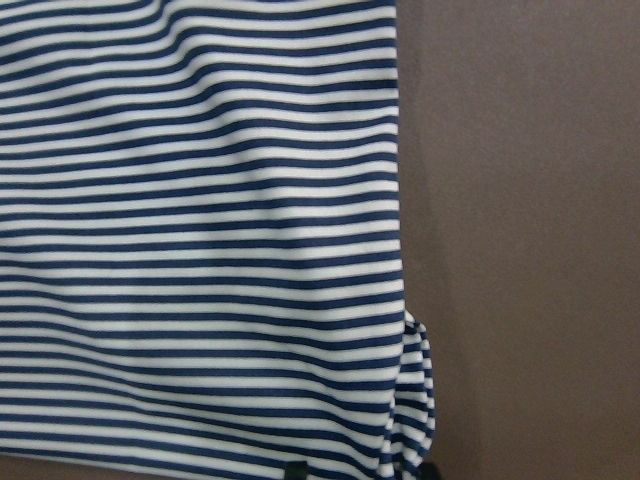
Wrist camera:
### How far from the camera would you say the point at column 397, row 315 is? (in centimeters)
Approximately 14.3 cm.

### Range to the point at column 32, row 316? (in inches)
Approximately 6.8 in.

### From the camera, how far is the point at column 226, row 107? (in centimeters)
Approximately 15.3 cm.

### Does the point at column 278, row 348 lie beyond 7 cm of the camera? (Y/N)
Y.

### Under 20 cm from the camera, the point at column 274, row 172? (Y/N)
Y.

